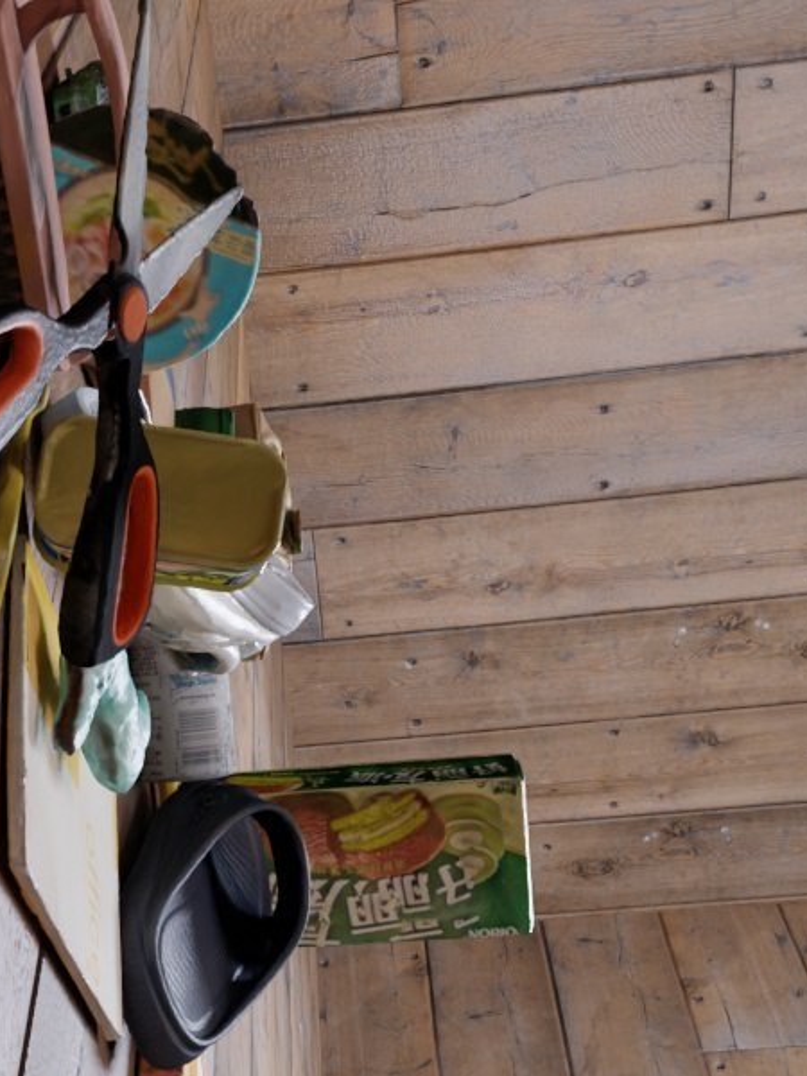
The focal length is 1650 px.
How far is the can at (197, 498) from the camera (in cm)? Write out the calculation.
Edge pixels: (31, 481), (288, 518)
Real size across the line of sight ≈ 10.5 cm
Size in the image = √((288 - 31)² + (518 - 481)²) = 260 px
Distance = focal length · real size / size in the image = 1650 · 10.5 / 260 = 66.6 cm
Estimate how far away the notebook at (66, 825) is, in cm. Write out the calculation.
Edge pixels: (28, 546), (111, 1044)
Real size across the line of sight ≈ 21.5 cm
Size in the image = √((111 - 28)² + (1044 - 546)²) = 505 px
Distance = focal length · real size / size in the image = 1650 · 21.5 / 505 = 70.2 cm
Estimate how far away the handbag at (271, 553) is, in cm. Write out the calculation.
Edge pixels: (243, 404), (235, 669)
Real size across the line of sight ≈ 21.2 cm
Size in the image = √((243 - 235)² + (669 - 404)²) = 265 px
Distance = focal length · real size / size in the image = 1650 · 21.2 / 265 = 132.0 cm
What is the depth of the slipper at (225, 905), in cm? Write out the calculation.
Edge pixels: (184, 783), (184, 1066)
Real size across the line of sight ≈ 15.4 cm
Size in the image = 1066 - 783 = 283 px
Distance = focal length · real size / size in the image = 1650 · 15.4 / 283 = 89.8 cm
